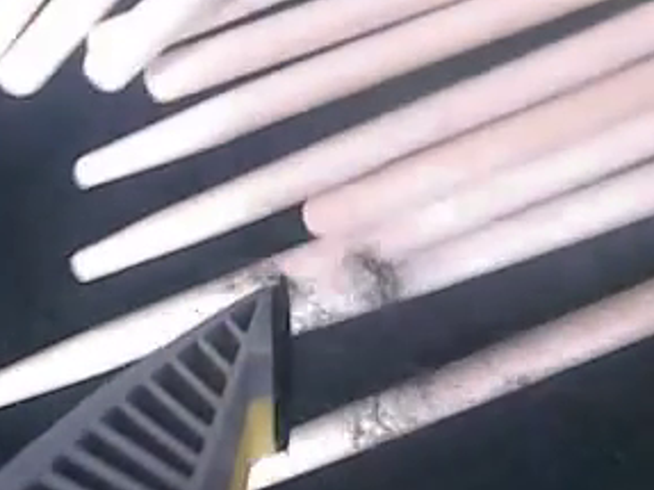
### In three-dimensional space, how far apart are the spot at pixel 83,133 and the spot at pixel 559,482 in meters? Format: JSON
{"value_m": 0.081}

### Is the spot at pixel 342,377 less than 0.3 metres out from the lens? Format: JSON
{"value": true}

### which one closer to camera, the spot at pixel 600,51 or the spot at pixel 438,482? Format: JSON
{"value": "spot at pixel 600,51"}

